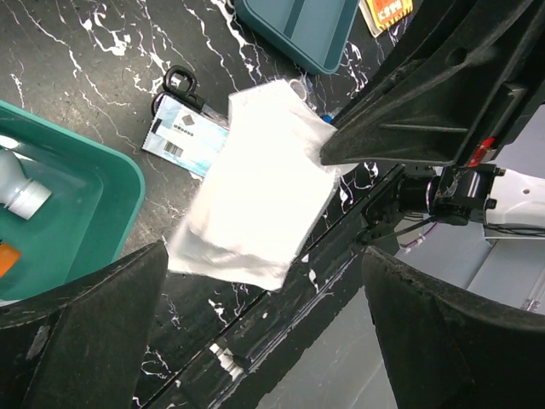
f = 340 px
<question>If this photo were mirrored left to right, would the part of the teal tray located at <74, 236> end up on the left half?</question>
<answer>no</answer>
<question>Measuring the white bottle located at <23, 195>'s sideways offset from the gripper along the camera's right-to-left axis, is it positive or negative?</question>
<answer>positive</answer>
